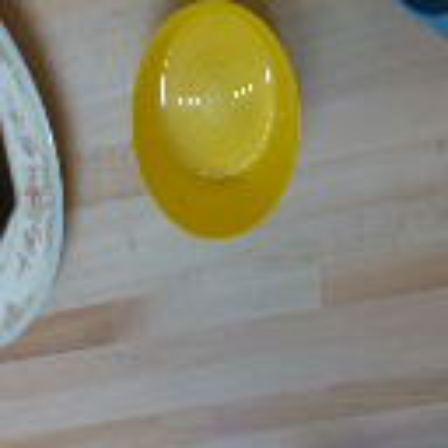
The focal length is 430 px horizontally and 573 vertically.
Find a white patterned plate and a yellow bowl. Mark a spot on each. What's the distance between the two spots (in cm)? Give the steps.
White patterned plate: at (33, 243), depth ≈ 37.7 cm
Yellow bowl: at (218, 106), depth ≈ 34.2 cm
Gap across the image ≈ 18.1 cm
Depth gap = 37.7 - 34.2 = 3.5 cm
Total distance = √(gap across the image² + depth gap²) = √(18.1² + 3.5²) = 18.4 cm
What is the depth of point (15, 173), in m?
0.362
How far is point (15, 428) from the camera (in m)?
0.457
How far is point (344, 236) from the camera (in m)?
0.378
